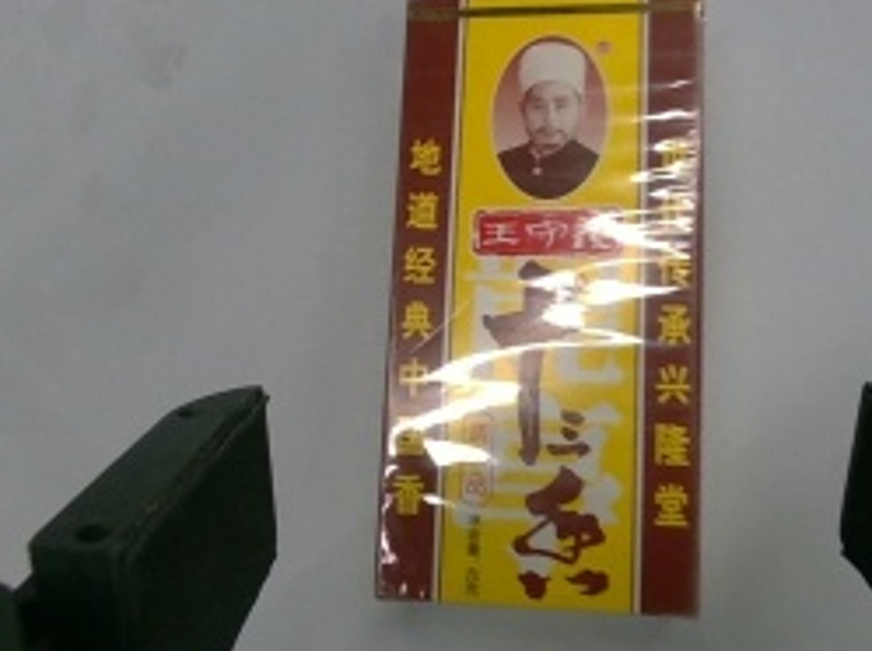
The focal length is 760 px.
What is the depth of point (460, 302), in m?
0.144
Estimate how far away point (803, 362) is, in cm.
15.8
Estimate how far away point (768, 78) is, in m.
0.166
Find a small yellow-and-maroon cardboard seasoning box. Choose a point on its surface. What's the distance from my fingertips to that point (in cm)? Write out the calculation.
Where the fingertips would meet: pixel (546, 428), depth: about 11.2 cm
Small yellow-and-maroon cardboard seasoning box: pixel (541, 516), depth: about 13.7 cm
Forward = object depth - fingertip depth = 13.7 - 11.2 = 2.5 cm
Right of the fingertips: about 0.1 cm
Down from the fingertips: about 1.7 cm
Total distance = sqrt(forward^2 + right^2 + down^2) = sqrt(2.5^2 + 0.1^2 + 1.7^2) = 3.0 cm
